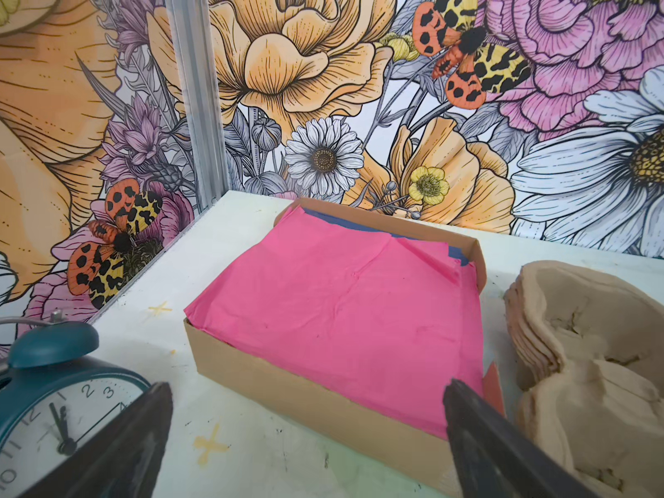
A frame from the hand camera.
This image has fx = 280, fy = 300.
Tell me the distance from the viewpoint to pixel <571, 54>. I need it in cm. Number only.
33.9
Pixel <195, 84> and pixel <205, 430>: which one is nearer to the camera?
pixel <205, 430>
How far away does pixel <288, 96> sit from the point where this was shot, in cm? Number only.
40.8
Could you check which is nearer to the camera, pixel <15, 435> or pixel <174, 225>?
pixel <15, 435>
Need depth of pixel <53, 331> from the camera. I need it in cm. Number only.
13.4
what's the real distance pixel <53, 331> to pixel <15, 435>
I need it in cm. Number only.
4.3
